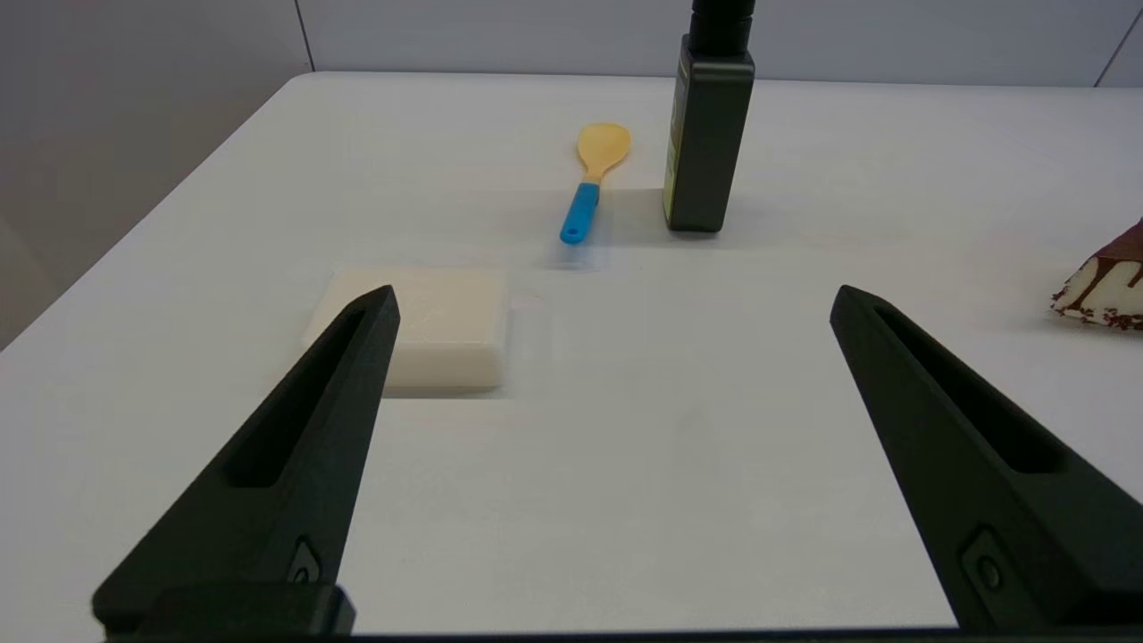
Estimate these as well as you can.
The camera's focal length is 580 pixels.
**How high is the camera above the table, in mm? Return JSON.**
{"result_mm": 192}

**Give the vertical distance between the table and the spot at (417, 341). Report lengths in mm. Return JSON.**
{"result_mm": 26}

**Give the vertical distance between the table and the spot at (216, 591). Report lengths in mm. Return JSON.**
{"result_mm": 132}

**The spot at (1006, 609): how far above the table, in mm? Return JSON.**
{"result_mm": 119}

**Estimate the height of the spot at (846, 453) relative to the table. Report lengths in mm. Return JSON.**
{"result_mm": 0}

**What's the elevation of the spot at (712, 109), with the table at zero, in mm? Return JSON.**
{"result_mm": 80}

